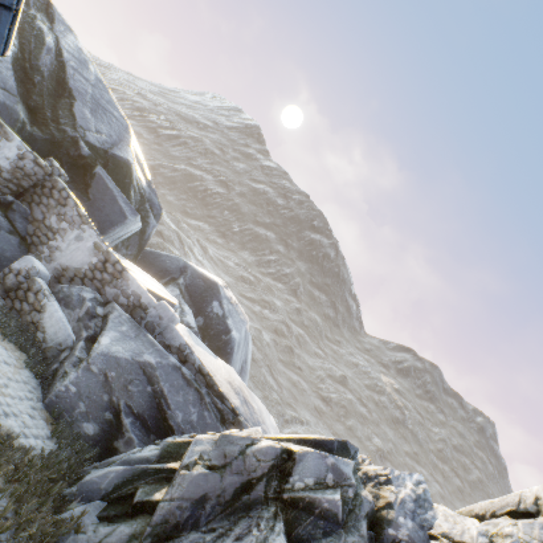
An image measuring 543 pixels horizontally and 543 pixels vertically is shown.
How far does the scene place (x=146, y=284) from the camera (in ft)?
55.6

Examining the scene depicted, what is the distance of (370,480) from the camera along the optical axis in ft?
26.8

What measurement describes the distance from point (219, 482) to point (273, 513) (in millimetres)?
1025

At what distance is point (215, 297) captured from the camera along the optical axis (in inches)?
889

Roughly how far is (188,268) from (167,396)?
13.3 meters

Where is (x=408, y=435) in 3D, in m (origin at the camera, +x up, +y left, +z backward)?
(-29.13, -24.66, -74.44)

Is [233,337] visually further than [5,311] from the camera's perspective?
Yes

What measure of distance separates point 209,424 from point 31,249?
302 inches

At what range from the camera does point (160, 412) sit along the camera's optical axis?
1060cm

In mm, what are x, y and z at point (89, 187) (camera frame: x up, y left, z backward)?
(3220, 6892, -16615)

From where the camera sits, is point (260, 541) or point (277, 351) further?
point (277, 351)

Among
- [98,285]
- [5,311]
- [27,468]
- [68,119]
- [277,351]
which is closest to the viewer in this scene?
[27,468]

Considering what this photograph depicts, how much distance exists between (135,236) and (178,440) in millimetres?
14744

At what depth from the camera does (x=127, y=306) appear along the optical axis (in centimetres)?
1256

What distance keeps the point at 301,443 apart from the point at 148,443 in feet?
12.4

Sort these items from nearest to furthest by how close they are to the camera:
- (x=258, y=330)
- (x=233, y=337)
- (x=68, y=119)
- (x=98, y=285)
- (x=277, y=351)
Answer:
1. (x=98, y=285)
2. (x=68, y=119)
3. (x=233, y=337)
4. (x=258, y=330)
5. (x=277, y=351)

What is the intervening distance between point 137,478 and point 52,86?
15866mm

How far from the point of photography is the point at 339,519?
689 centimetres

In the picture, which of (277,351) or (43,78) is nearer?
(43,78)

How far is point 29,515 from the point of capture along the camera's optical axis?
21.1 feet

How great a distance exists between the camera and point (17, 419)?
8391 mm

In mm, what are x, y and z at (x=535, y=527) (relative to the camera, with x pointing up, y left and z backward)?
(-4058, -4202, -6510)

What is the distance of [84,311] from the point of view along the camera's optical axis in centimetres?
1181
